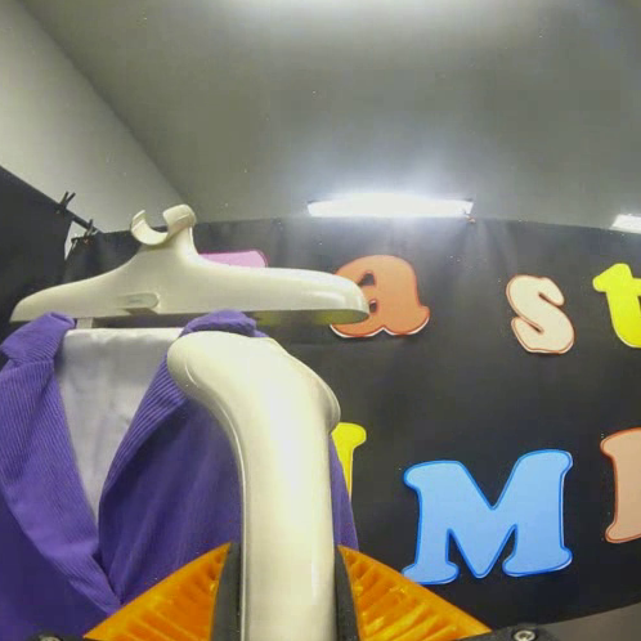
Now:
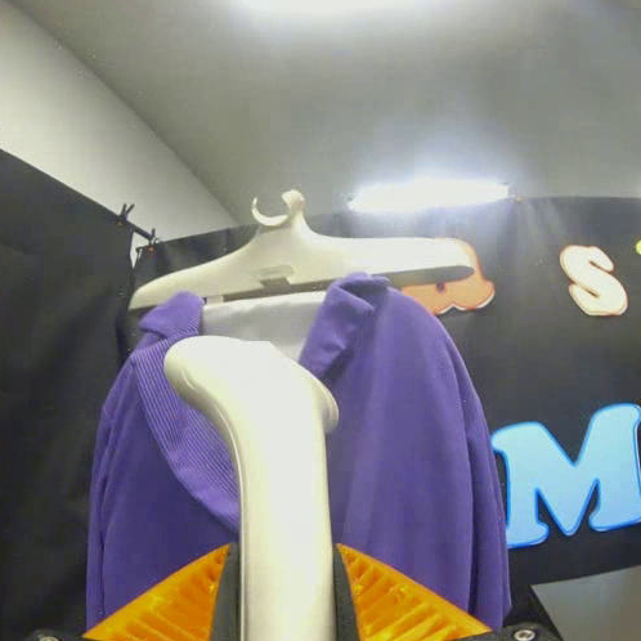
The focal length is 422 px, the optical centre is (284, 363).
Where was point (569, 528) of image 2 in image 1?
[480, 571]
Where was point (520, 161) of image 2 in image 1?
[493, 178]
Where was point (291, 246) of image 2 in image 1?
[169, 270]
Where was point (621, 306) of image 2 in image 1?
[565, 345]
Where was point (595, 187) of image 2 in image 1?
[560, 213]
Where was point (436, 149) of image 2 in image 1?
[406, 161]
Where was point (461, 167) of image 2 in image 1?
[429, 181]
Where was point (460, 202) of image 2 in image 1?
[411, 219]
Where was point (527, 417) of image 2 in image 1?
[446, 454]
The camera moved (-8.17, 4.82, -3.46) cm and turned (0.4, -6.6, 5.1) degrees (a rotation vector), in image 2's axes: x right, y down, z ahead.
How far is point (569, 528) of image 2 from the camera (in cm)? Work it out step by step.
Same point in image 1: (480, 571)
Lens distortion: too large to triangulate
Depth ≈ 63.7 cm
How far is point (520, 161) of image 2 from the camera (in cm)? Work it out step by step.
Same point in image 1: (493, 178)
Lens distortion: too large to triangulate
Depth ≈ 224.1 cm
